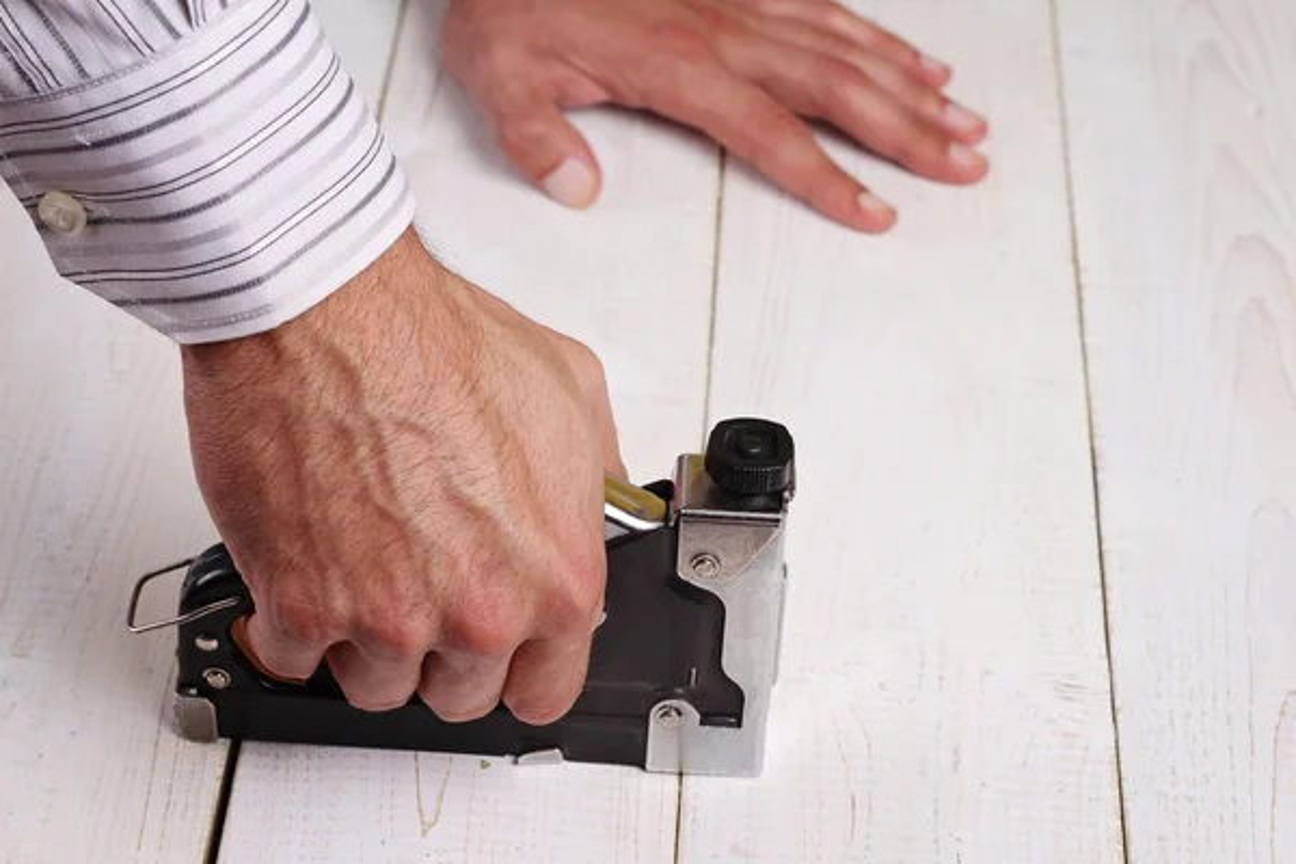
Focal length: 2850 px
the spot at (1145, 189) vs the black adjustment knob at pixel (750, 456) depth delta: 24 centimetres.
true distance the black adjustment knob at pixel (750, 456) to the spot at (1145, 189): 30 centimetres.
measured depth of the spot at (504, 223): 94 centimetres.
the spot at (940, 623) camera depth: 83 centimetres.
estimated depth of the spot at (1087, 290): 93 centimetres.
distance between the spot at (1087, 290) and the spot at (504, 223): 19 centimetres.
